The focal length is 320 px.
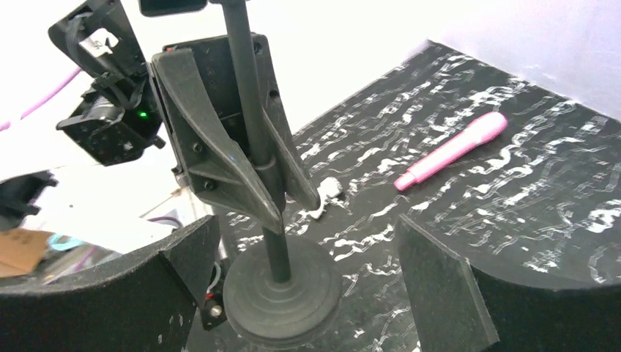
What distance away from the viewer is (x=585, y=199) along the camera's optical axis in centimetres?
48.7

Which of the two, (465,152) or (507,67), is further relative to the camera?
(507,67)

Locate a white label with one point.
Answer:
(91, 42)

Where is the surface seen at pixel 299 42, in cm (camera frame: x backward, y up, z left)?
(-75.3, 32.4, 2.8)

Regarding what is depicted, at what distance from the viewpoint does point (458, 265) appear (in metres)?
0.09

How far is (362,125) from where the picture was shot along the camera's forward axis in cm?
76.1

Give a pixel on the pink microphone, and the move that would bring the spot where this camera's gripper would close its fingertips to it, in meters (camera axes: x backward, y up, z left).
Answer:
[450,151], offset (-0.445, 0.071, -0.263)

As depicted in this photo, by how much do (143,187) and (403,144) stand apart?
65.3cm

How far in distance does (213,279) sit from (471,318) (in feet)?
2.02

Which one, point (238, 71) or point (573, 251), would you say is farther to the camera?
point (573, 251)

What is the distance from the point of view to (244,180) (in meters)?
0.19

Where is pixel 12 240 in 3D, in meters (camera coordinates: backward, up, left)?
(-0.776, -0.152, 0.737)

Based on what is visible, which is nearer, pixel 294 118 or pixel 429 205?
pixel 429 205

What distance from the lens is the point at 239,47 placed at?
0.17m

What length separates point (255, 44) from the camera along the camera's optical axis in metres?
0.20

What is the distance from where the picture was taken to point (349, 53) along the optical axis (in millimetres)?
826

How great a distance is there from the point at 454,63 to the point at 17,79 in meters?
0.90

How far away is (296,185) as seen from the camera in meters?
0.21

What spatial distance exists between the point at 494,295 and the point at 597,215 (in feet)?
1.82
